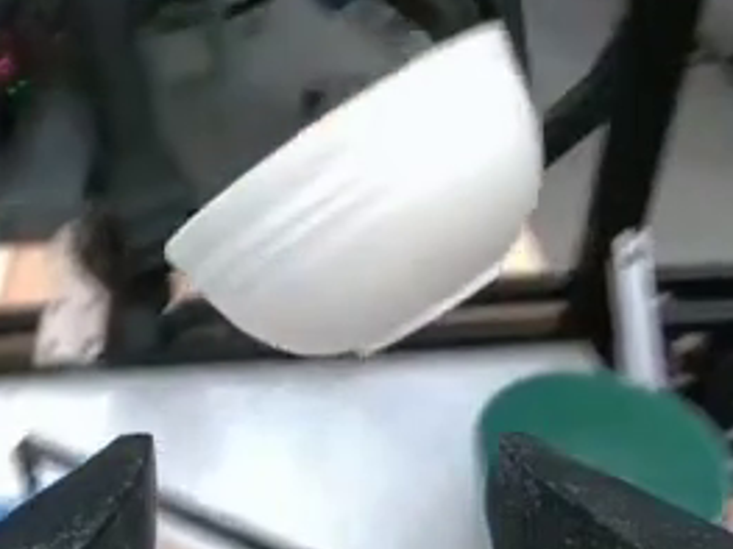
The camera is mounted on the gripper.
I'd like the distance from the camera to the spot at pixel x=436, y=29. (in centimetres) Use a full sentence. From the lens, the spot at pixel x=436, y=29 is about 36.0 centimetres away.
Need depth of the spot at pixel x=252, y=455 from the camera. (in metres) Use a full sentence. The spot at pixel x=252, y=455 appears at a camera distance of 0.660 metres.
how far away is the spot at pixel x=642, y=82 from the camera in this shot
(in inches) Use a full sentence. Measured from the camera, the spot at pixel x=642, y=82 is 25.4 inches away.
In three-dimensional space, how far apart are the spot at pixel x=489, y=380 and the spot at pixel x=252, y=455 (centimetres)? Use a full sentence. The estimated distance from the spot at pixel x=252, y=455 to the spot at pixel x=489, y=380 is 20.8 centimetres.
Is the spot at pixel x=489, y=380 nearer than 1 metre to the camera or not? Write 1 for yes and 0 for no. 1
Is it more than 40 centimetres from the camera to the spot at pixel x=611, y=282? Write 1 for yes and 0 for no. 1
